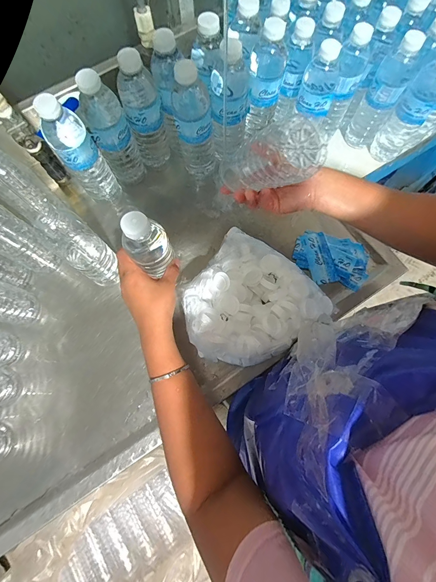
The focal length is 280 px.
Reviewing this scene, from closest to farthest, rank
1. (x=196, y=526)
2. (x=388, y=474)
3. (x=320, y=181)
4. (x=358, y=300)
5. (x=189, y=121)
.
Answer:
(x=388, y=474) < (x=196, y=526) < (x=320, y=181) < (x=189, y=121) < (x=358, y=300)

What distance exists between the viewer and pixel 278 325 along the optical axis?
1.467 ft

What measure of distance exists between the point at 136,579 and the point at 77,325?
0.771m

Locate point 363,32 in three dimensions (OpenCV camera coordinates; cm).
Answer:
(23.0, -40.6, 44.8)

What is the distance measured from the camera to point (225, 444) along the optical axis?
338 millimetres

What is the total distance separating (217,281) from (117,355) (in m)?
0.227

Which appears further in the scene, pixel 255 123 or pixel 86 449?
pixel 255 123

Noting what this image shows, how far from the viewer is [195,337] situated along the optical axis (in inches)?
16.81

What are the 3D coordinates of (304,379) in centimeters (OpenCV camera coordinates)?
(7.6, 7.7, 24.9)

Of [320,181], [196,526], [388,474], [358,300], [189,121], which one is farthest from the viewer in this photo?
[358,300]

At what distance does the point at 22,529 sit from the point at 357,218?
0.671 m

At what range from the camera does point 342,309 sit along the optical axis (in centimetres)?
50.2

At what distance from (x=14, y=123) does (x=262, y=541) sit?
1.982 feet

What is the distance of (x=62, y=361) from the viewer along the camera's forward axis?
49.1 centimetres

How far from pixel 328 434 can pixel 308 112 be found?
0.548 meters

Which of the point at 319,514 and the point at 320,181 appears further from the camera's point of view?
the point at 320,181

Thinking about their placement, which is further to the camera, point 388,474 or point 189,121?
point 189,121

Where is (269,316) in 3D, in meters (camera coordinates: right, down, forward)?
(0.082, 0.041, 0.451)

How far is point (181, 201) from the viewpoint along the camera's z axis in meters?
0.557

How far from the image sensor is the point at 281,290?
45.7cm

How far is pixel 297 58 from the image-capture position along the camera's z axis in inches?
19.62

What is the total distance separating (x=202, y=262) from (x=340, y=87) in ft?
1.319

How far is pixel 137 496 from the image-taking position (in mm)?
824
